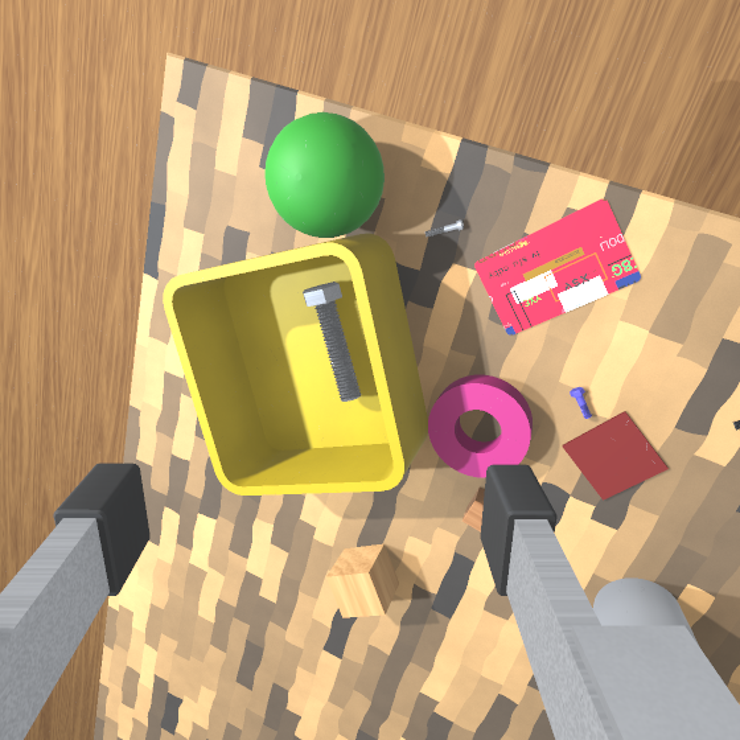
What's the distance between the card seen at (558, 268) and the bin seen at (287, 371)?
Approx. 21.1 centimeters.
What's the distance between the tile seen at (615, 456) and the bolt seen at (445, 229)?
Approx. 18.6 centimeters.
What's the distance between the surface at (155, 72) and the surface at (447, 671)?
Approx. 137.0 centimeters.
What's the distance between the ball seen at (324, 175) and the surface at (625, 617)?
Approx. 32.4 centimeters.
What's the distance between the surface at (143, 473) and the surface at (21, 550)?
Approx. 191.0 centimeters.
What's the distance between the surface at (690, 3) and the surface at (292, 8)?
Approx. 73.7 centimeters.
